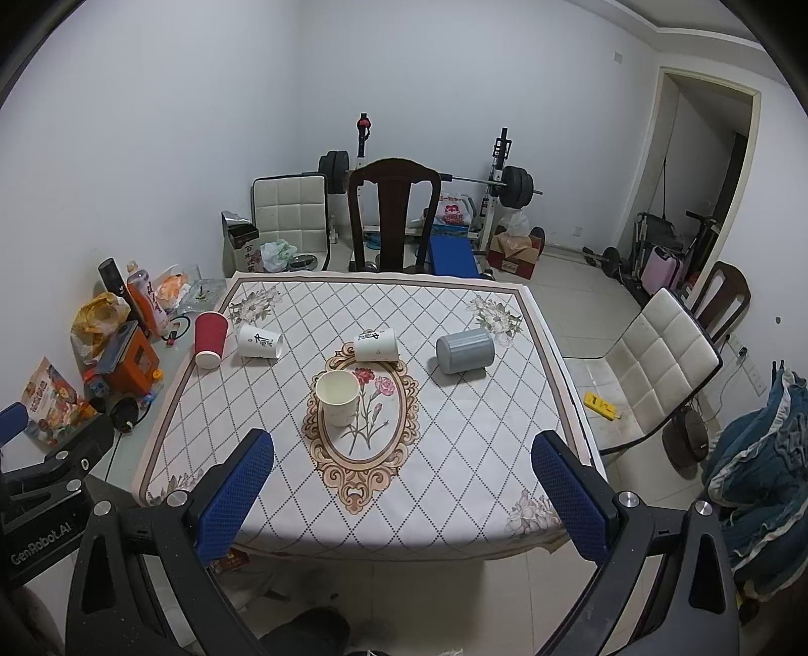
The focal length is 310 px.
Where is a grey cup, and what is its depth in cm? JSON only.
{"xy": [465, 352], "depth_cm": 60.5}
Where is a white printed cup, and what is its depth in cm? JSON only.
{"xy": [376, 344], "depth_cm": 62.1}
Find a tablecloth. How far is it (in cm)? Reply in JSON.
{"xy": [455, 480], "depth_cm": 48.4}
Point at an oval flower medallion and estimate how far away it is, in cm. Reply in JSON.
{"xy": [361, 422], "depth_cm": 55.7}
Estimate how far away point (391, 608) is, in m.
0.768
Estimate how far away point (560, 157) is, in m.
2.041
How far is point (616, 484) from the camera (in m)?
1.117
